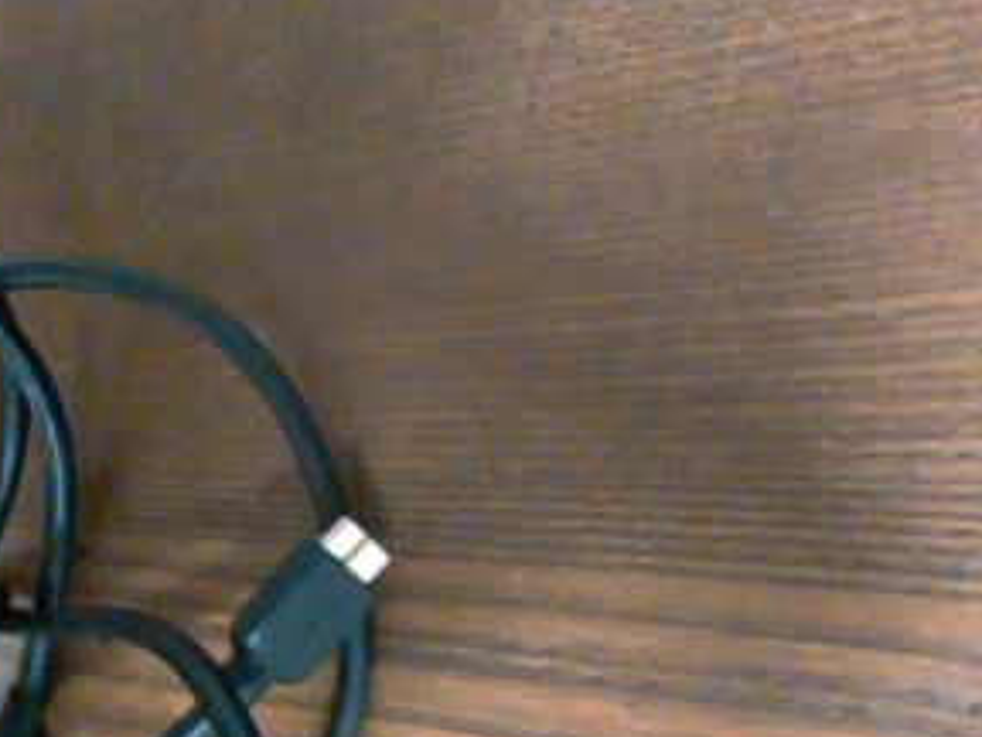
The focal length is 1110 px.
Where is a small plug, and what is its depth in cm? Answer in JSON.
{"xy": [308, 605], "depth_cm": 17.7}
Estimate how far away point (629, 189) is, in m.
0.17
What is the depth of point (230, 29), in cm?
20.4
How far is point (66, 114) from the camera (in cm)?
22.6
